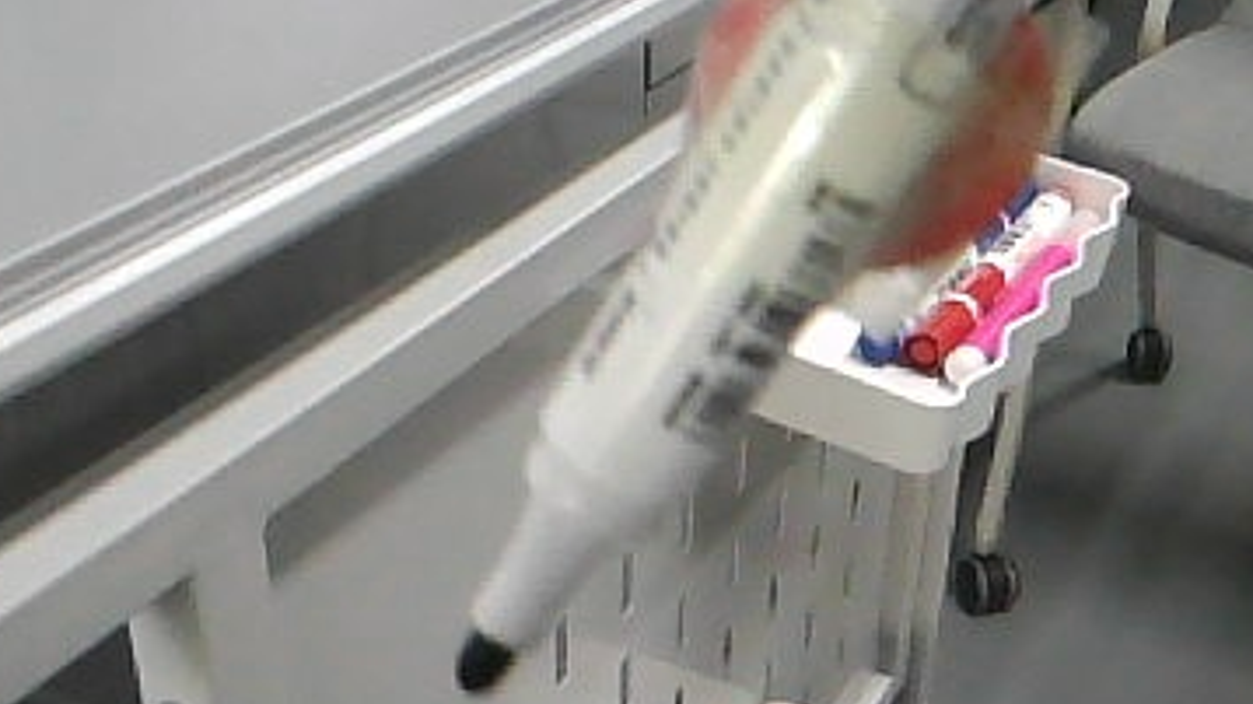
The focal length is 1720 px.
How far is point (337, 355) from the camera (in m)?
0.360
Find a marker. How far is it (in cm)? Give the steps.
Pixel: (862, 82)
Opposite edges: (705, 123), (878, 236)
Apparent size = √((878 − 705)² + (236 − 123)²) = 207 px
Real size ≈ 1.6 cm
Depth = focal length × real size / apparent size = 1720 × 1.6 / 207 = 13.3 cm
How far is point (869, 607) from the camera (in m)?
0.837
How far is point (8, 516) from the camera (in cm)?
29.9
